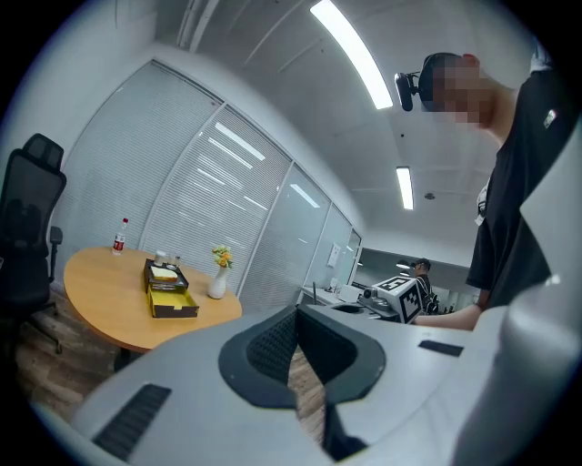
Roughly how far is the point at (379, 208) from the point at (191, 162) in the actual scene? Tell me briefly. Answer: Roughly 4.25 metres.
Range to the point at (191, 162)? Tell me briefly. Answer: 1.02 metres from the camera.
Give me the depth of the point at (356, 167). Tell me briefly. Answer: Roughly 2.58 metres from the viewpoint.
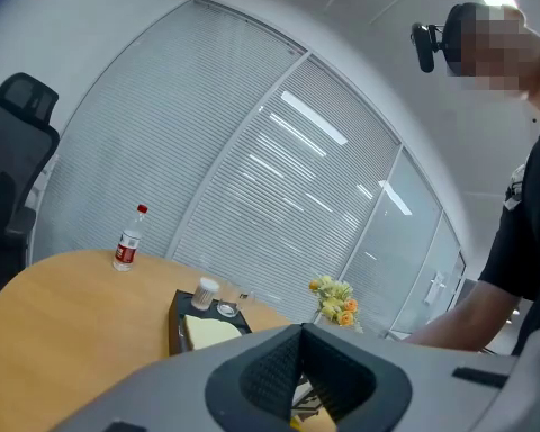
Roughly how far is the point at (339, 267) from the point at (394, 142) in the actual scene? Tell me briefly. Answer: Roughly 1.22 metres.
Range to the point at (411, 242)? Tell me briefly. Answer: 1.33 metres from the camera.
Give me the depth of the point at (171, 177). Tell me briefly. Answer: Roughly 0.90 metres from the viewpoint.
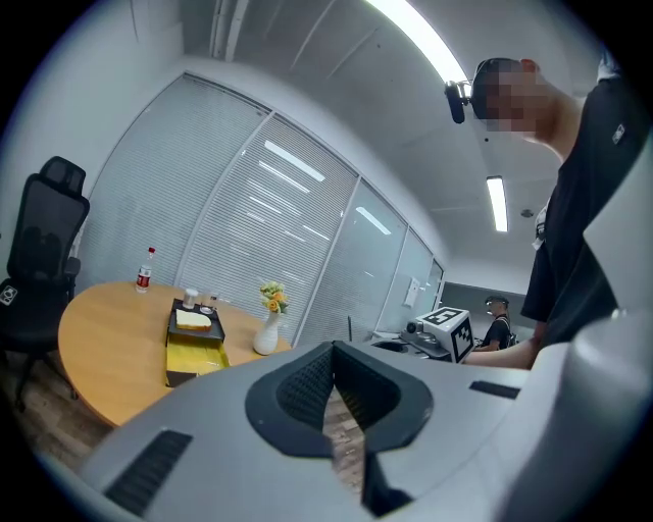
Roughly how far is the point at (269, 340) from the point at (281, 322) in the actual scene? Tell me briefly. Answer: Roughly 0.75 metres.
Range to the point at (269, 340)? Tell me briefly. Answer: 0.60 metres from the camera.
Give me the depth of the point at (404, 199). Tell me briefly. Answer: Roughly 2.04 metres from the viewpoint.
